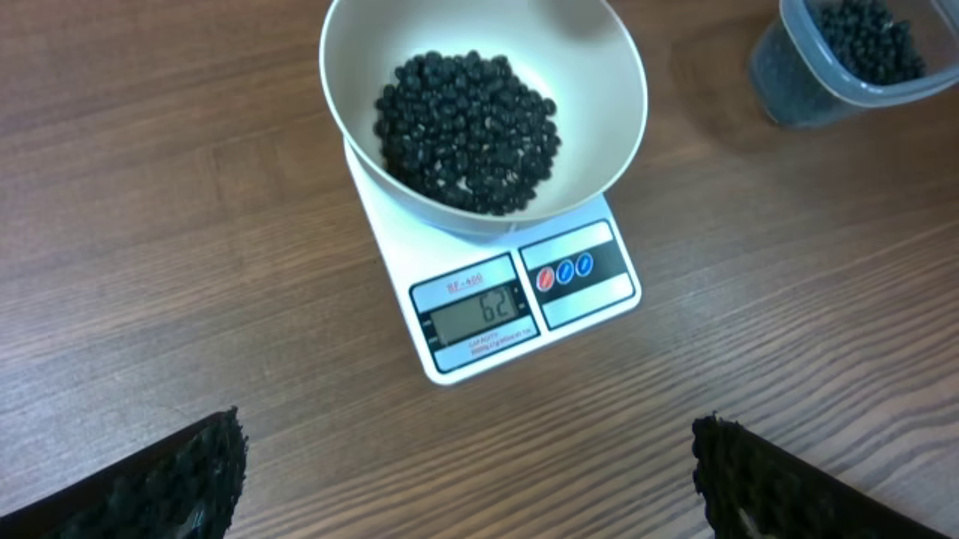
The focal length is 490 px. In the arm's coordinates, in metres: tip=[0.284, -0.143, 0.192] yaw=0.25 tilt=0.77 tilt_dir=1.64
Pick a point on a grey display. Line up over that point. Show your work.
Grey display: pixel (484, 312)
Going straight down, the gripper lands at: (420, 427)
Offset right in the picture ≈ 0.035 m
Offset up in the picture ≈ 0.067 m
Picture right, in the arm's axes = (cos(yaw), sin(yaw)) = (cos(0.25), sin(0.25)) = (0.969, 0.247)
Picture up, in the arm's axes = (-sin(yaw), cos(yaw)) = (-0.247, 0.969)
Move = offset right × picture right + offset up × picture up = 0.035 × (0.969, 0.247) + 0.067 × (-0.247, 0.969) = (0.017, 0.074) m
Goal = tip + move = (0.284, -0.143) + (0.017, 0.074) = (0.301, -0.069) m
Distance to move = √(0.017² + 0.074²) = 0.076 m
Already lined up (within 0.02 m)? 0.076 ≥ 0.02, so no
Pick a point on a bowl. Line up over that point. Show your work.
Bowl: pixel (564, 42)
Going straight down, the gripper lands at: (420, 427)
Offset right in the picture ≈ 0.074 m
Offset up in the picture ≈ 0.226 m
Picture right, in the arm's axes = (cos(yaw), sin(yaw)) = (cos(0.25), sin(0.25)) = (0.969, 0.247)
Picture up, in the arm's axes = (-sin(yaw), cos(yaw)) = (-0.247, 0.969)
Move = offset right × picture right + offset up × picture up = 0.074 × (0.969, 0.247) + 0.226 × (-0.247, 0.969) = (0.016, 0.237) m
Goal = tip + move = (0.284, -0.143) + (0.016, 0.237) = (0.300, 0.094) m
Distance to move = √(0.016² + 0.237²) = 0.238 m
Already lined up (within 0.02 m)? 0.238 ≥ 0.02, so no
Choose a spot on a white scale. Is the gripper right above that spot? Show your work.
White scale: pixel (507, 292)
Going straight down, the gripper lands at: (420, 427)
Offset right in the picture ≈ 0.048 m
Offset up in the picture ≈ 0.080 m
Picture right, in the arm's axes = (cos(yaw), sin(yaw)) = (cos(0.25), sin(0.25)) = (0.969, 0.247)
Picture up, in the arm's axes = (-sin(yaw), cos(yaw)) = (-0.247, 0.969)
Move = offset right × picture right + offset up × picture up = 0.048 × (0.969, 0.247) + 0.080 × (-0.247, 0.969) = (0.027, 0.089) m
Goal = tip + move = (0.284, -0.143) + (0.027, 0.089) = (0.311, -0.054) m
Distance to move = √(0.027² + 0.089²) = 0.093 m
Lined up (within 0.02 m)? 0.093 ≥ 0.02, so no
